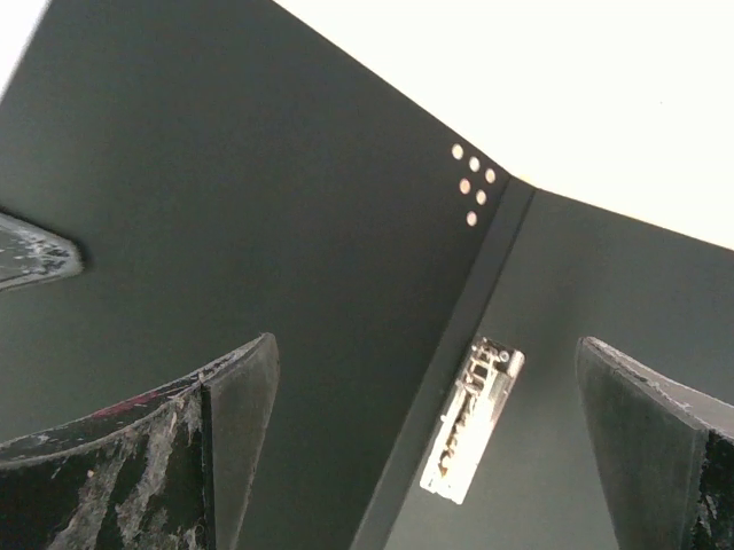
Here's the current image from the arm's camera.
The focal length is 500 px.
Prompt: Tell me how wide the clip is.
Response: 3.3 centimetres

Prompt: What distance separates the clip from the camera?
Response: 33.2 centimetres

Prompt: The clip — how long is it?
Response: 10.8 centimetres

